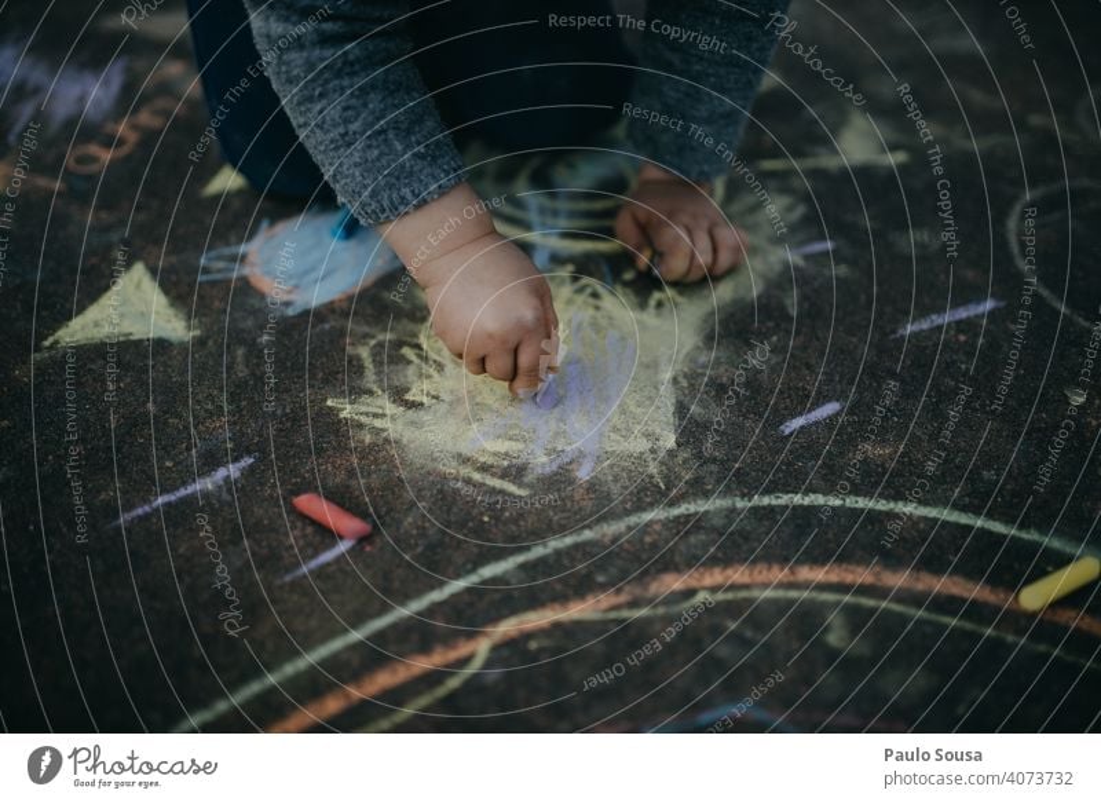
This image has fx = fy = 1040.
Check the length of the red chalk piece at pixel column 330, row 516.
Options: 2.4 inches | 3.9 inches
2.4 inches
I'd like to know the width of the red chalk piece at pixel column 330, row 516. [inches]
0.7 inches
